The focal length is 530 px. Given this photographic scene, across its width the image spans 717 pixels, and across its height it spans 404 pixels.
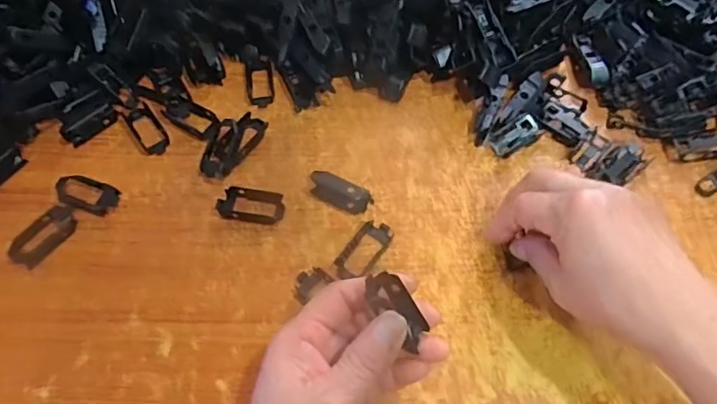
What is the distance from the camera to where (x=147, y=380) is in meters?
0.339

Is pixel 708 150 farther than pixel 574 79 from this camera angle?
No

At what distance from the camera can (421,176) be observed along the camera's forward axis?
42.2 cm

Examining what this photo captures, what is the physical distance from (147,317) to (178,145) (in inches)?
5.63

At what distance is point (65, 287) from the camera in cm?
36.9

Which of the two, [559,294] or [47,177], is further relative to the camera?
[47,177]

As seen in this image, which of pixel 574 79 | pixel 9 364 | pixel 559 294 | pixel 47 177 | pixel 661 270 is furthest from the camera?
pixel 574 79

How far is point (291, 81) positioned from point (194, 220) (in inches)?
6.00

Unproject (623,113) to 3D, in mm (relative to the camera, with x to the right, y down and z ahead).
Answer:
(220, -74, 450)

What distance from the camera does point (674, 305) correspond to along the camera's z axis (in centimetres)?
27.1

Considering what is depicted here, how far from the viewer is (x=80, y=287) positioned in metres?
0.370

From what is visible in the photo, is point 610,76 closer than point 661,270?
No

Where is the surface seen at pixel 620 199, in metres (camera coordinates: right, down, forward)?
(0.146, -0.001, 0.304)

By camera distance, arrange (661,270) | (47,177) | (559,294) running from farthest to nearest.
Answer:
(47,177), (559,294), (661,270)

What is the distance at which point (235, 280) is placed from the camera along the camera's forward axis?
1.235ft

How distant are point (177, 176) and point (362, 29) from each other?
19.4cm

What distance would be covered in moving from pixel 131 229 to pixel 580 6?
44.0 centimetres

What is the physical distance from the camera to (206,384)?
1.115 feet

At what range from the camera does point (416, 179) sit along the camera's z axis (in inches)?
16.53

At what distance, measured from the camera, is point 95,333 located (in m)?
0.355

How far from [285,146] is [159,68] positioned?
0.452 feet

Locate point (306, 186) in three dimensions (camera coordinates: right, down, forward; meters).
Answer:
(-0.041, -0.012, 0.413)

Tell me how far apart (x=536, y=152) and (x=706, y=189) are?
0.126 m
